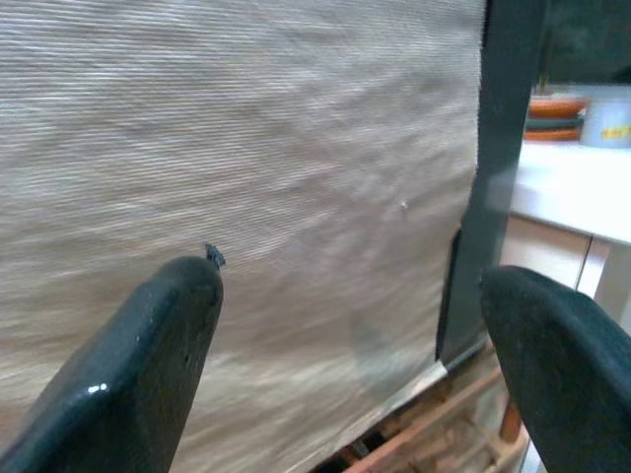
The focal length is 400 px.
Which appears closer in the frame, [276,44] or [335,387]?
[276,44]

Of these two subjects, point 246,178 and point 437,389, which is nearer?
point 246,178

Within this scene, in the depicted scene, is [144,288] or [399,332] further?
[399,332]

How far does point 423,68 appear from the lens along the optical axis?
0.726ft

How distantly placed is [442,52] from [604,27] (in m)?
0.94

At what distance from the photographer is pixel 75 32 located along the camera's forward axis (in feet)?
0.40

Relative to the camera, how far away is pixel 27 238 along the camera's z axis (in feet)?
0.43

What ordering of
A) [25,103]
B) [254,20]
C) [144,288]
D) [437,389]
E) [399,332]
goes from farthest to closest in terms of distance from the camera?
[437,389] > [399,332] > [254,20] > [25,103] > [144,288]

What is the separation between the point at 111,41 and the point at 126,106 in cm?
2.0

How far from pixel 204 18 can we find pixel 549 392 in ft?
0.49

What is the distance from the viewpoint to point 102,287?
0.491 ft

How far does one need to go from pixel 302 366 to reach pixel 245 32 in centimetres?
17.5

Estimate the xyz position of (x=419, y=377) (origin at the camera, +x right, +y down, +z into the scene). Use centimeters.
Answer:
(8.3, 11.8, 33.3)

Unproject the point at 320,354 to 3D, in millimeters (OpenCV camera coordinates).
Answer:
(1, 71, 240)

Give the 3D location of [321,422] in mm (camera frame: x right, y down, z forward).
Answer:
(2, 125, 267)

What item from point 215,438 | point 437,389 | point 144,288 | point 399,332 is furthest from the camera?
point 437,389

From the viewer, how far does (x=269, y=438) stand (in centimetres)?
24.0

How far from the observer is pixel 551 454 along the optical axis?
0.233 ft

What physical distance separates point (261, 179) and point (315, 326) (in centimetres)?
9.6

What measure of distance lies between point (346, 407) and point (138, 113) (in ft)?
0.76

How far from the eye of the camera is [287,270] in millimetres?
198

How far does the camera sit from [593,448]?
62mm

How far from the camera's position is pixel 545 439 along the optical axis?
0.07 meters
